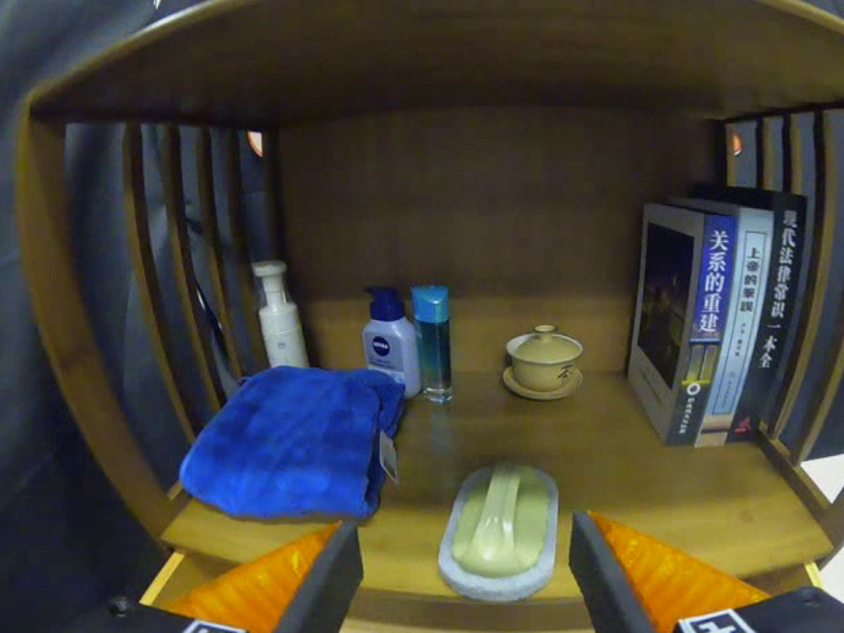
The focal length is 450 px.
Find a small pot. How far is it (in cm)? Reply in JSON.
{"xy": [546, 353], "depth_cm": 48.6}
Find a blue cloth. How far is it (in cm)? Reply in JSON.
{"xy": [281, 462], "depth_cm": 33.1}
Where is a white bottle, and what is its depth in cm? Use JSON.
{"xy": [281, 326], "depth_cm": 47.6}
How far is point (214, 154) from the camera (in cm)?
36.0
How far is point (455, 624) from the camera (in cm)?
34.3
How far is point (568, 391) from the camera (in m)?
0.51
